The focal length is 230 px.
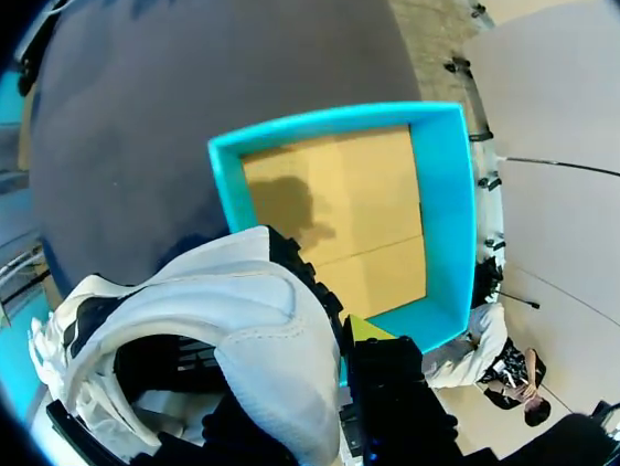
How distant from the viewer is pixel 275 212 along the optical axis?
1.185 feet

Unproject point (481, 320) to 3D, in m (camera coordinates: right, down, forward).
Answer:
(1.045, 0.554, 1.073)

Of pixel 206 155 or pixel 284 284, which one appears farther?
pixel 206 155

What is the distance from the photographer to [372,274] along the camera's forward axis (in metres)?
0.414

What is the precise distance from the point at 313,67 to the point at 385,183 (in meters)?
0.232

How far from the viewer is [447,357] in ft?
3.915

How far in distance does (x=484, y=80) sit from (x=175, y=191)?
1646mm

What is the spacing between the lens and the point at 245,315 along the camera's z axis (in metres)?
0.081

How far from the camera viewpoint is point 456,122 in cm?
23.2

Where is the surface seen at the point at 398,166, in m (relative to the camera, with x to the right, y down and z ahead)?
(0.149, -0.114, 0.363)

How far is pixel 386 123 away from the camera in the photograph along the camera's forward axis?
0.305 meters

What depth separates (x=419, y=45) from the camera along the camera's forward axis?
98.1 cm

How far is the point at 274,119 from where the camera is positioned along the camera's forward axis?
32.8 cm

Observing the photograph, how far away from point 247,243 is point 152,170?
0.325m

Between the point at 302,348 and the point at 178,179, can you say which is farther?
the point at 178,179

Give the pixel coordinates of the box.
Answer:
[448,213]

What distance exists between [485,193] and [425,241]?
1.330m

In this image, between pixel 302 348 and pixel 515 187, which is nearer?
pixel 302 348
